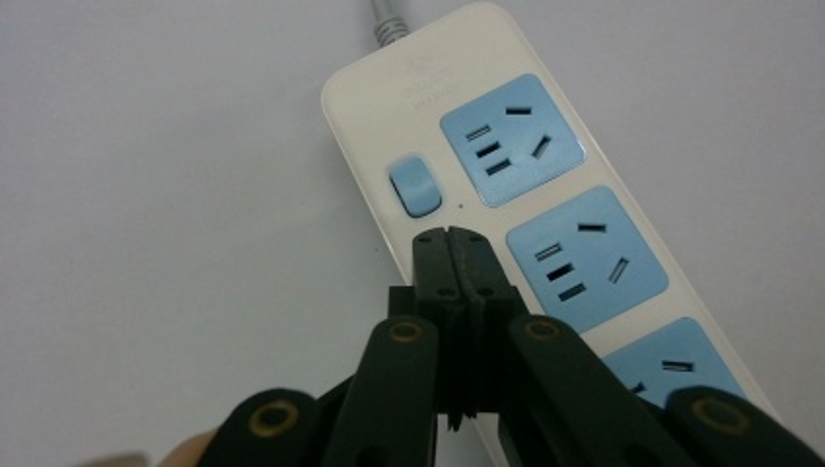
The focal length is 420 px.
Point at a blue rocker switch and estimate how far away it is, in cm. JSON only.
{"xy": [411, 178], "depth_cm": 12.9}
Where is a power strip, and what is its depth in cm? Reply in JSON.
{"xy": [473, 154], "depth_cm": 12.9}
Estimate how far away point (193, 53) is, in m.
0.189
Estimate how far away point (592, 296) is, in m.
0.116
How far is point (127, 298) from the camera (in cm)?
16.6
